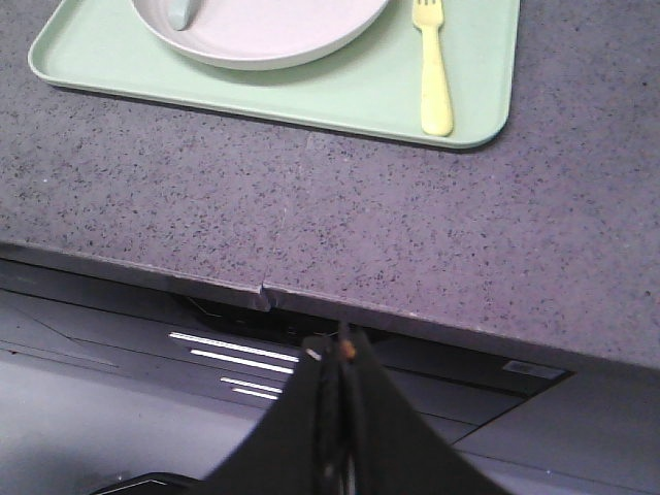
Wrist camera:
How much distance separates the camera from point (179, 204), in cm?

35.3 cm

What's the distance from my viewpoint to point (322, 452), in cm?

7.3 cm

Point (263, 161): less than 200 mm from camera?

nope

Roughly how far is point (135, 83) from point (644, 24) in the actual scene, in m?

0.406 m

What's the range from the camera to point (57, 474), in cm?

103.5 cm

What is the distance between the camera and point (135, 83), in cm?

40.1 cm

